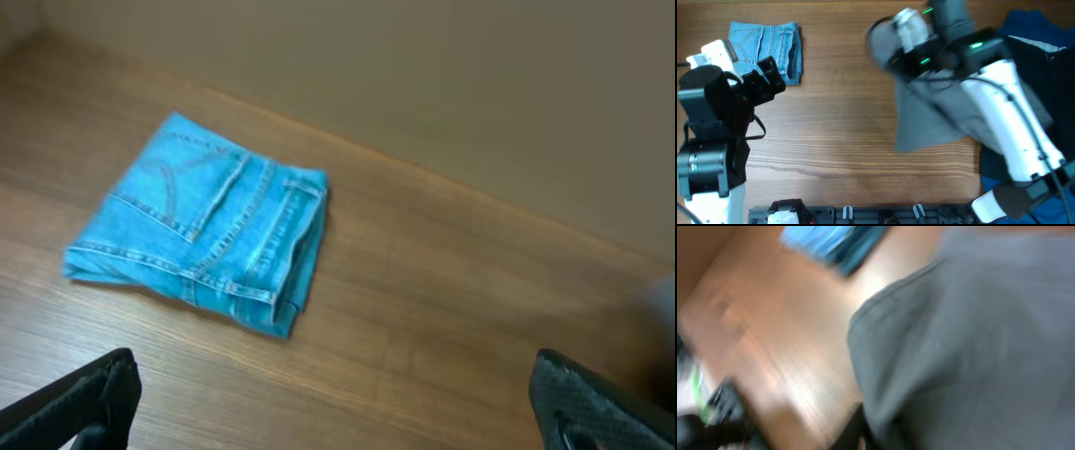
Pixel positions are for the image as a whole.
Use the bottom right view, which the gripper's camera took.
The depth of the grey shorts @ <963, 338> is 34.8 cm.
To grasp the grey shorts @ <963, 338>, the jaws have to slide right.
